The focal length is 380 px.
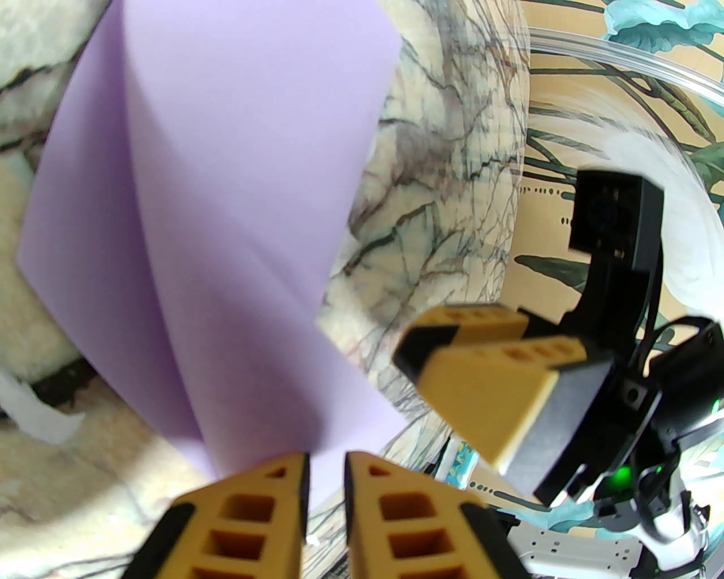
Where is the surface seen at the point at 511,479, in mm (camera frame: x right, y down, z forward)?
(61, 67, 101)

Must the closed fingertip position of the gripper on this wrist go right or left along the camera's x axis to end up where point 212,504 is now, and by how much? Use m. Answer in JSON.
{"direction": "left", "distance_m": 0.017}

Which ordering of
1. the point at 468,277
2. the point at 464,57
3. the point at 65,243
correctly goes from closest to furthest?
the point at 65,243 < the point at 464,57 < the point at 468,277

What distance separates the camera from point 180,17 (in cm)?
6.1

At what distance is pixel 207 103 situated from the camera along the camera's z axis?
2.98 inches

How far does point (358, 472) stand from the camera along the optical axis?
75 millimetres

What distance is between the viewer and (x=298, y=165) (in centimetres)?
10.7

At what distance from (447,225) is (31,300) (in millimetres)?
230

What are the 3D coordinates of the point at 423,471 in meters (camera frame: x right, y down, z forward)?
(0.128, 0.258, 0.445)

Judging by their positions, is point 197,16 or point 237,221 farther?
point 237,221

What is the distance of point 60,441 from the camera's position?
0.202ft

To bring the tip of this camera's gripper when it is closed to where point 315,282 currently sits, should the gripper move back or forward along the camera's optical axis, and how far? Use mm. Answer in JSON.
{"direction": "forward", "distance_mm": 36}

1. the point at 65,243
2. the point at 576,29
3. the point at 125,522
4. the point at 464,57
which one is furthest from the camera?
the point at 576,29

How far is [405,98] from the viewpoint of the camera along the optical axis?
0.151 metres

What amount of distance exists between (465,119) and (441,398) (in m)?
0.198

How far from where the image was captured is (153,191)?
0.234 feet

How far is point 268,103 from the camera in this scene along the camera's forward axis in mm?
91

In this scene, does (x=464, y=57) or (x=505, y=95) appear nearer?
(x=464, y=57)

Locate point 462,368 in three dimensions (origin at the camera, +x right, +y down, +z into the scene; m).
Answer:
(0.039, 0.026, 0.103)

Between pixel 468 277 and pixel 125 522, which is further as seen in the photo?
pixel 468 277

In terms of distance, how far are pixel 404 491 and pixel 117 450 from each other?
0.227 feet

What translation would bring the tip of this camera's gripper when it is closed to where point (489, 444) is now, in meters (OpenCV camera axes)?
(0.053, 0.004, 0.004)

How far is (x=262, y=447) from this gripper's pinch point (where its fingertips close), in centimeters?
1.2

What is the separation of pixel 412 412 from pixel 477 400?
0.200 metres

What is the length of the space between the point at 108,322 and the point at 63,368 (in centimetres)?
1.5

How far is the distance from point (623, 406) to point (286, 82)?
17.0cm

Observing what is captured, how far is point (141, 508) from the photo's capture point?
0.084 m
